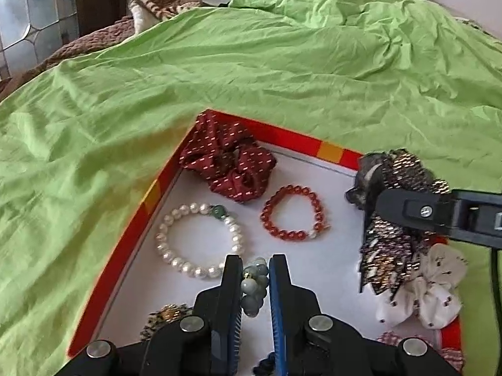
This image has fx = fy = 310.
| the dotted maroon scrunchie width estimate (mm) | 80 |
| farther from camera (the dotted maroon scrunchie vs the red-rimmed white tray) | dotted maroon scrunchie |
